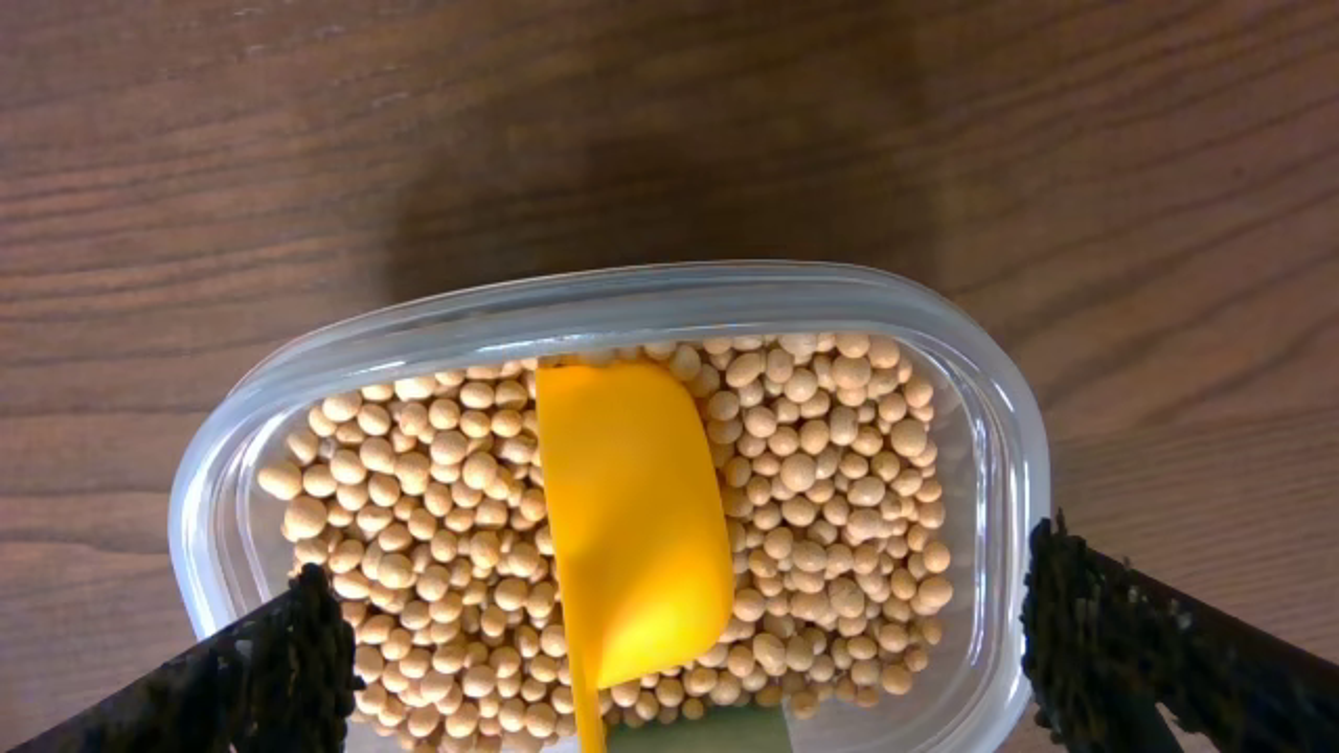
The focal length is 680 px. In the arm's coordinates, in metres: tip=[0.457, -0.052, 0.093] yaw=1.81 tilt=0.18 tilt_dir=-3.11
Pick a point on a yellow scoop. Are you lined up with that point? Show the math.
Yellow scoop: at (630, 477)
Where the gripper would land: (656, 516)
Error right in the picture ≈ -0.005 m
Error up in the picture ≈ 0.007 m
Picture right, in the arm's axes = (cos(yaw), sin(yaw)) = (cos(1.81), sin(1.81)) = (-0.237, 0.972)
Picture up, in the arm's axes = (-sin(yaw), cos(yaw)) = (-0.972, -0.237)
Move = error right · picture right + error up · picture up = -0.005 · (-0.237, 0.972) + 0.007 · (-0.972, -0.237) = (-0.006, -0.007) m
New position = tip + move = (0.457, -0.052) + (-0.006, -0.007) = (0.451, -0.059) m
Distance to move = √((-0.006)² + (-0.007)²) = 0.009 m
Lined up (within 0.02 m)? 0.009 < 0.02, so yes
